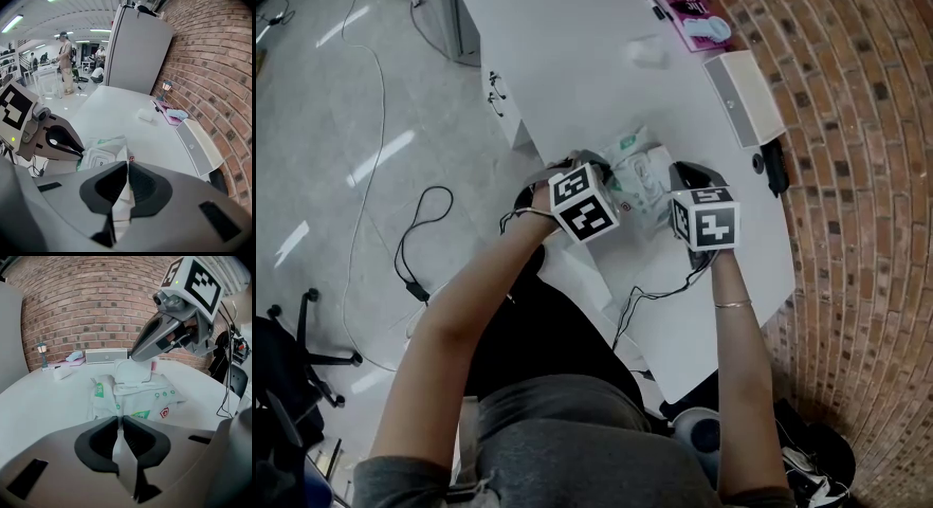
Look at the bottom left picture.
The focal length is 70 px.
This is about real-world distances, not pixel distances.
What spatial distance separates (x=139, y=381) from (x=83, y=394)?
142mm

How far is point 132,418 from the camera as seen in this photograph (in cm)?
10.0

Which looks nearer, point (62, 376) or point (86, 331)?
point (62, 376)

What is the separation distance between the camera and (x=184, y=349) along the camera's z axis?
643 millimetres

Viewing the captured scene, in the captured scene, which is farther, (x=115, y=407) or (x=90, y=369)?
(x=90, y=369)

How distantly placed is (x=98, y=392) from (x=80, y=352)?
43.8 centimetres

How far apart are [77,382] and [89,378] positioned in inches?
1.79

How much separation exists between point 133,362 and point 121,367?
28 millimetres

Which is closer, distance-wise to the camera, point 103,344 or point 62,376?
point 62,376

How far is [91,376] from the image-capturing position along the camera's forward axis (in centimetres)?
26.1

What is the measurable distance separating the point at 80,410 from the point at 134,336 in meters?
0.577

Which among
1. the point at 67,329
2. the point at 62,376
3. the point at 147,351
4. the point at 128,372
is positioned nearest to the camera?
the point at 147,351

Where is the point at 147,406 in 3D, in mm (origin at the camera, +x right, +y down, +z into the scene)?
(36, 41, 120)

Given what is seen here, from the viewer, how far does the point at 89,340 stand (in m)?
0.452

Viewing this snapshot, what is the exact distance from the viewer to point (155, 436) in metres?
0.056

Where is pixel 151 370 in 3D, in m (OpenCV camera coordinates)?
(0.091, -0.040, 0.254)

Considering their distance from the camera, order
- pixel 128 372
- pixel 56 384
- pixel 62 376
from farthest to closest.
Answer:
pixel 62 376 > pixel 56 384 > pixel 128 372

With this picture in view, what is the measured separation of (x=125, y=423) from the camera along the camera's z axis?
100 mm

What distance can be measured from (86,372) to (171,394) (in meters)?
0.311

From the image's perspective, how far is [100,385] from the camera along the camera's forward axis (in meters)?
0.139

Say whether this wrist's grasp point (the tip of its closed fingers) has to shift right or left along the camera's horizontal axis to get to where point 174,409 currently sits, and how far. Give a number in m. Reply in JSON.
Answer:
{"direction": "right", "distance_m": 0.097}

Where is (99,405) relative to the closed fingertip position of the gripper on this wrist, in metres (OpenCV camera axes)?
(-0.045, -0.011, 0.009)

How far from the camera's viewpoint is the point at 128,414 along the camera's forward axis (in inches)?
4.69

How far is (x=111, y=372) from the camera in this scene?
298mm

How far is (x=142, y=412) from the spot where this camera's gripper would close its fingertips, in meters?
0.030

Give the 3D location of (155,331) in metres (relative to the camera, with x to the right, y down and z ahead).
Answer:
(0.049, -0.081, 0.102)

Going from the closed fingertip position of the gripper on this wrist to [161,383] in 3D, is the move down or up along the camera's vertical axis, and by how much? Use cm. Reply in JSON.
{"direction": "up", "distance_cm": 4.9}
